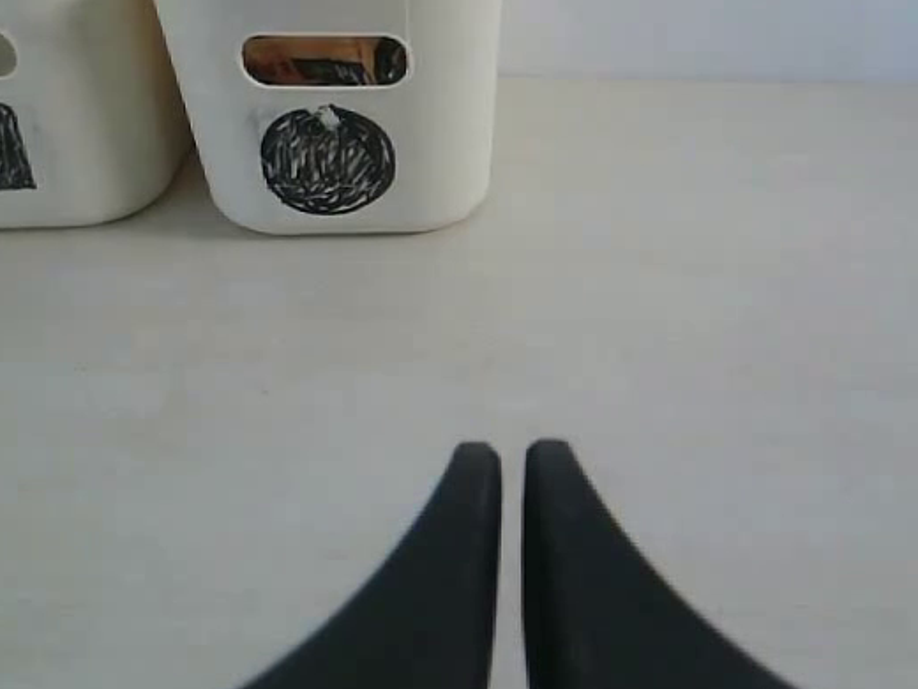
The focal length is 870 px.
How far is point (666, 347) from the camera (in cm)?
41.5
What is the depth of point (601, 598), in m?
0.078
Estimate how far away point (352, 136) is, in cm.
43.8
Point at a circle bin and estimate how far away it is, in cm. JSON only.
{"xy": [440, 94], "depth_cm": 43.1}
